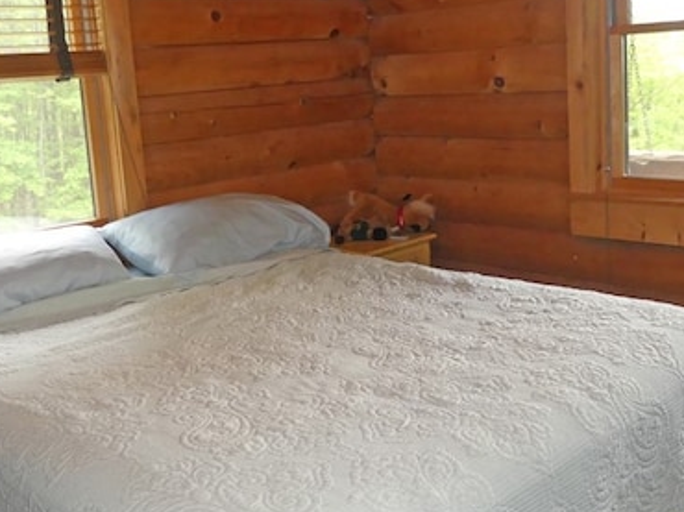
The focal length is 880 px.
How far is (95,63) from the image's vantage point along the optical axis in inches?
122

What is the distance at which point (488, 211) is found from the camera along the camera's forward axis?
3.66 meters

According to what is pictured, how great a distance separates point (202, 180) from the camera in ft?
11.3

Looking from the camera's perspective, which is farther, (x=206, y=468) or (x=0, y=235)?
(x=0, y=235)

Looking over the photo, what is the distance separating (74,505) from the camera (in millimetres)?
1492

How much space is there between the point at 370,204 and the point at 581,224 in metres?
0.90

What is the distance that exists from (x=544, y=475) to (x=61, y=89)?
2241 millimetres

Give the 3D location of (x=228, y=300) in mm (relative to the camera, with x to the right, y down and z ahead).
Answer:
(-335, 130, 2606)

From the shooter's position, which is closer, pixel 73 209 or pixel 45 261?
pixel 45 261

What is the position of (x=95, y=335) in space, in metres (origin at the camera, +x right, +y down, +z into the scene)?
(-0.65, 0.21, 2.34)

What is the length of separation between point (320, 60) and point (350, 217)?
28.0 inches

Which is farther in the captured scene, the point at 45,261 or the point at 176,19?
the point at 176,19

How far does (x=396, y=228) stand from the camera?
12.2 ft

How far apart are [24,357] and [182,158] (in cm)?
137

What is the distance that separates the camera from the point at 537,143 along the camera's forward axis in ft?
11.2

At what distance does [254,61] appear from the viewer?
3575 millimetres

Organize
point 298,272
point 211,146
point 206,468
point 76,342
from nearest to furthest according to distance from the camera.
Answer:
point 206,468 → point 76,342 → point 298,272 → point 211,146

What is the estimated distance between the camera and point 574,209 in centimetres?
330

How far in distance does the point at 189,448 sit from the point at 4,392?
0.59 metres

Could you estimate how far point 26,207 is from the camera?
3001 millimetres

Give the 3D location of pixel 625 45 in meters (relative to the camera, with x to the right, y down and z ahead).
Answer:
(1.01, -0.75, 3.13)

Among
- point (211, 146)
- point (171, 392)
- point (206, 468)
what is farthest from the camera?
point (211, 146)

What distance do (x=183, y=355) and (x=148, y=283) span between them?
66cm
